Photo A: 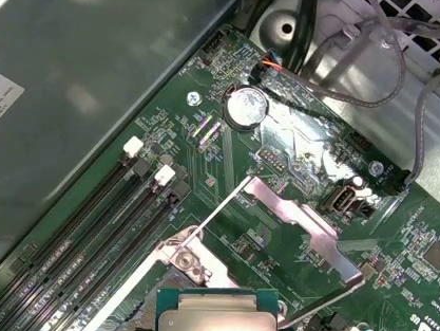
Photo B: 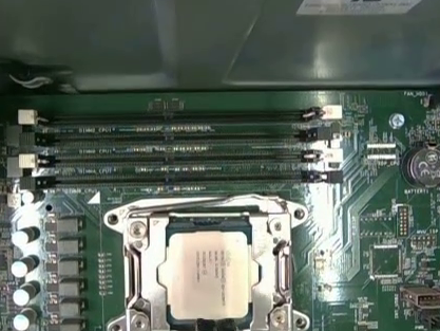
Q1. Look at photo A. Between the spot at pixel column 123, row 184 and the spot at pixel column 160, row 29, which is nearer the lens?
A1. The spot at pixel column 160, row 29

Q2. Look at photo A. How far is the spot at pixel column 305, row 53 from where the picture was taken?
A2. 23.7cm

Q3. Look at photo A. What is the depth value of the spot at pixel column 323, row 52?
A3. 24.3cm

